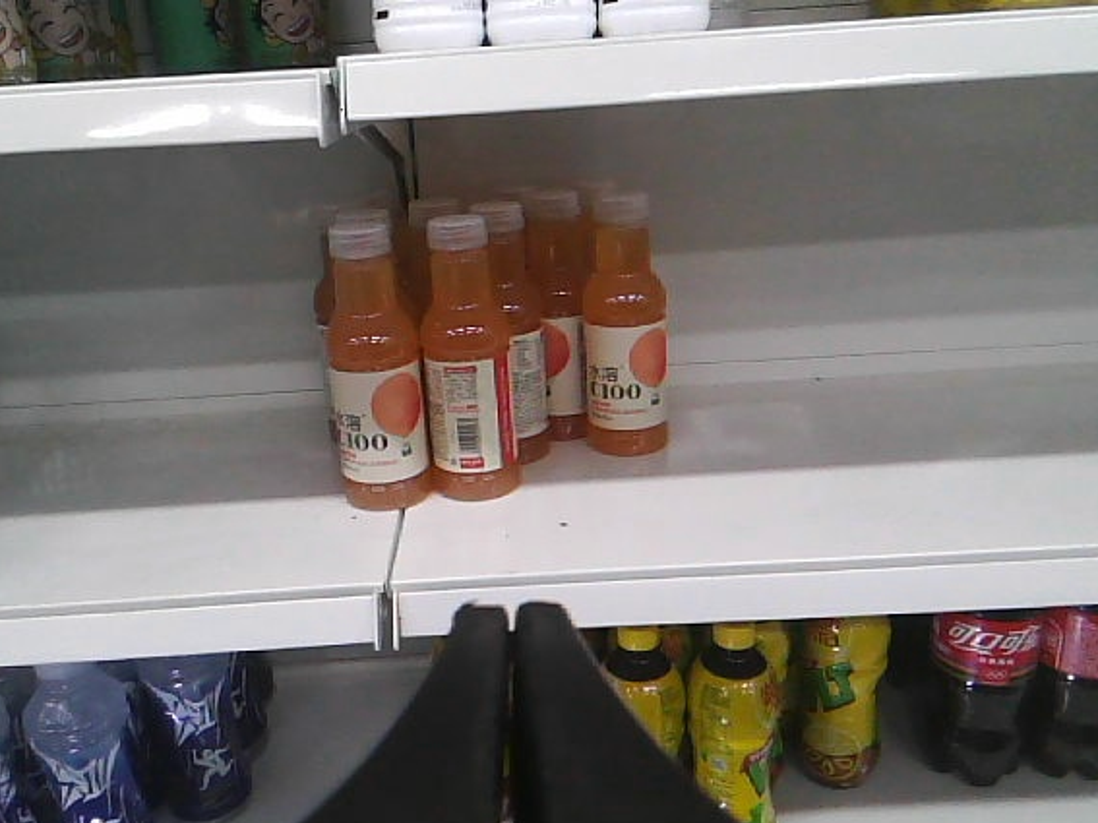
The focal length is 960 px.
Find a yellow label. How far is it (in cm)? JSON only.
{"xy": [731, 711], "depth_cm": 69.0}
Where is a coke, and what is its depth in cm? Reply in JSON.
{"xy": [984, 653], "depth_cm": 75.5}
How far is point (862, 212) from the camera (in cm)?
84.3
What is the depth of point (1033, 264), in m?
0.86
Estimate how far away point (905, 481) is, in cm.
67.7
